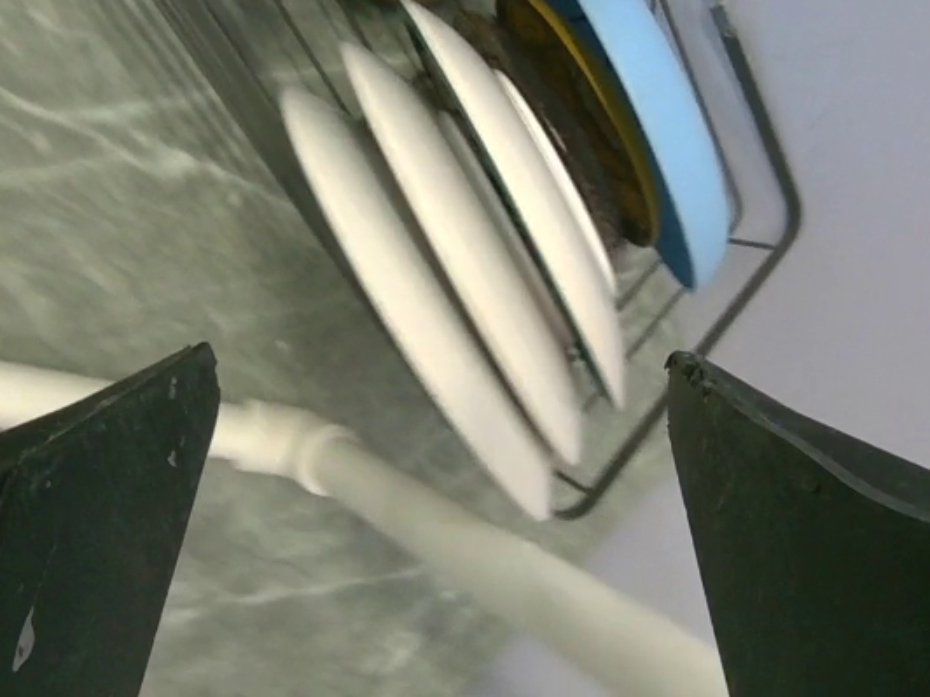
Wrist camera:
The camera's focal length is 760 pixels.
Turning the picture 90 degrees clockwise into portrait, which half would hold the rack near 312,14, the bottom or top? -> Top
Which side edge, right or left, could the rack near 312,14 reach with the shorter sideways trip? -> Left
